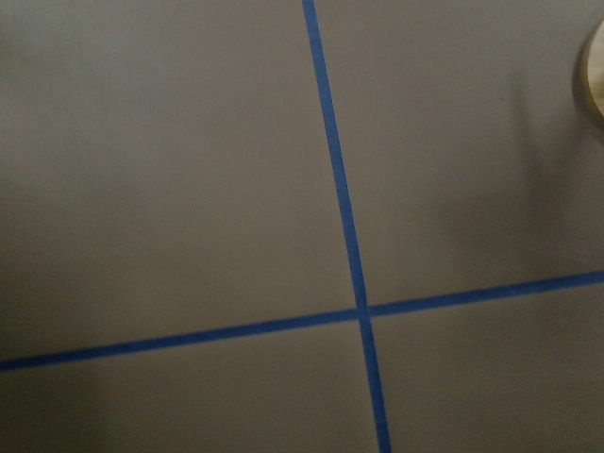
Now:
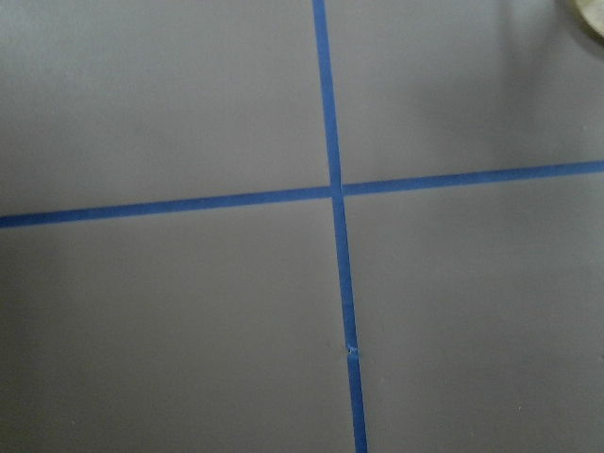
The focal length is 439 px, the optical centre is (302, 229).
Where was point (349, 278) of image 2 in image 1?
[382, 399]
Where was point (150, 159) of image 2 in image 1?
[182, 293]
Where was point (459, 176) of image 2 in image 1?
[487, 291]
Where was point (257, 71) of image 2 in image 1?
[277, 201]
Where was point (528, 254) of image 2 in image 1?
[566, 367]
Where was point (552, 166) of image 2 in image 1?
[586, 275]
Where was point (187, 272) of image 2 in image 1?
[223, 399]
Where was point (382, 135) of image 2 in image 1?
[405, 255]
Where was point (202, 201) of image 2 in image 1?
[233, 330]
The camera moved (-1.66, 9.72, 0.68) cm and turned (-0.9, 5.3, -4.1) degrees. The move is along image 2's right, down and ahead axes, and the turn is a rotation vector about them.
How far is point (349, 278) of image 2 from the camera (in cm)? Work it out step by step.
In image 1: (382, 399)
Lens distortion: small
Corrected for the turn = (382, 399) rotated by (0.9, -5.3, 4.1) degrees = (328, 393)
Disparity in y = 393 - 278 = 115 px
Pixels from centre = 393 - 229 = 164 px
Depth = (focal length · move down - pixels from centre · move ahead) / disparity = (439 · 9.72 - 164 · 0.68) / 115 = (4267.08 - 111.52) / 115 = 4155.56 / 115 = 36.1 cm
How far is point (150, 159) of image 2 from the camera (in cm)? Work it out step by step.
In image 1: (182, 293)
Lens distortion: small
Corrected for the turn = (182, 293) rotated by (0.9, -5.3, 4.1) degrees = (133, 277)
Disparity in y = 277 - 159 = 118 px
Pixels from centre = 277 - 229 = 48 px
Depth = (focal length · move down - pixels from centre · move ahead) / disparity = (439 · 9.72 - 48 · 0.68) / 118 = (4267.08 - 32.64) / 118 = 4234.44 / 118 = 35.9 cm
